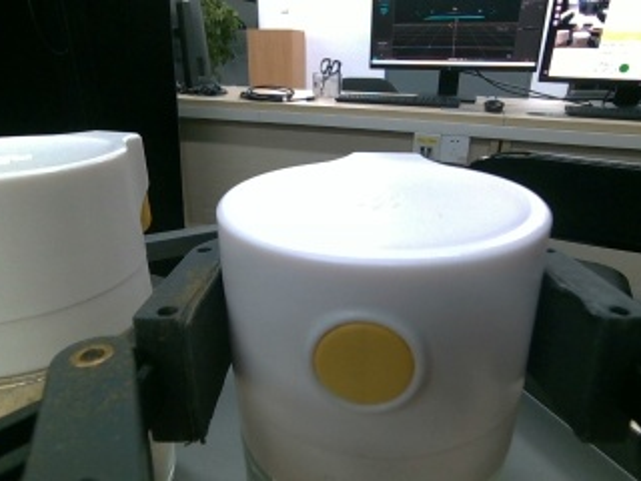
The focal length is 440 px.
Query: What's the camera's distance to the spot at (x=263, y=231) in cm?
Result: 7
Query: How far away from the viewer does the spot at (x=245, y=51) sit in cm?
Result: 389
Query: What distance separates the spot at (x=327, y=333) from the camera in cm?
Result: 6
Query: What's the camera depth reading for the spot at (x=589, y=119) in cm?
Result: 128
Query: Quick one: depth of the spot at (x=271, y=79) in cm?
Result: 365
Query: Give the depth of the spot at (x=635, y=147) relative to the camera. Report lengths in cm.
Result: 120
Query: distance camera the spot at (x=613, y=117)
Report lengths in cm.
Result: 131
